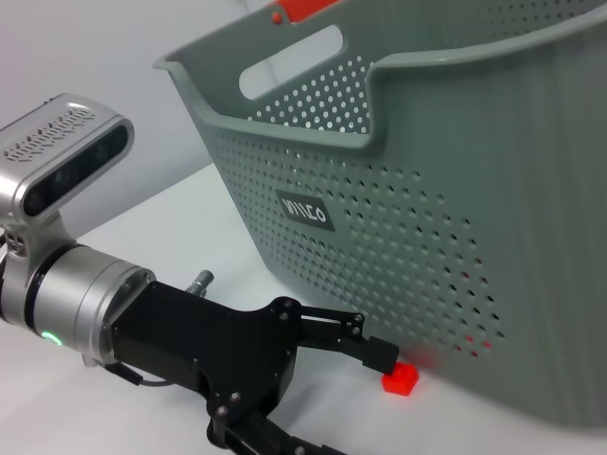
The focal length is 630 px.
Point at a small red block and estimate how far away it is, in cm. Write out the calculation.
Position in the image: (401, 381)
Edges: (389, 392), (414, 367)
Apparent size = sqrt((414 - 389)^2 + (392 - 367)^2) = 35 px
Physical size: about 2.1 cm
Depth = focal length * physical size / apparent size = 630 * 2.1 / 35 = 37.8 cm
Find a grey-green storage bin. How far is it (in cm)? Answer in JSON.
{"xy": [475, 192], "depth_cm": 25.0}
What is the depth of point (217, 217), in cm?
68.0
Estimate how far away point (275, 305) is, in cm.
35.3
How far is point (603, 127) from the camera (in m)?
0.22
